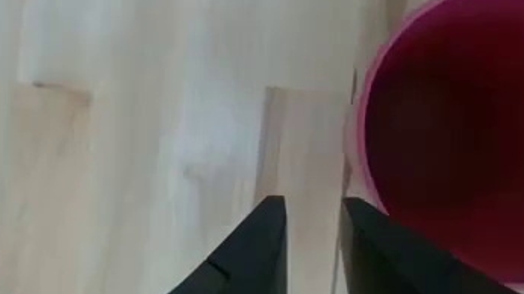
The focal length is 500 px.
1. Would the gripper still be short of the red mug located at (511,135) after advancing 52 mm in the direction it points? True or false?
true
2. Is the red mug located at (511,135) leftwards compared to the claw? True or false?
false
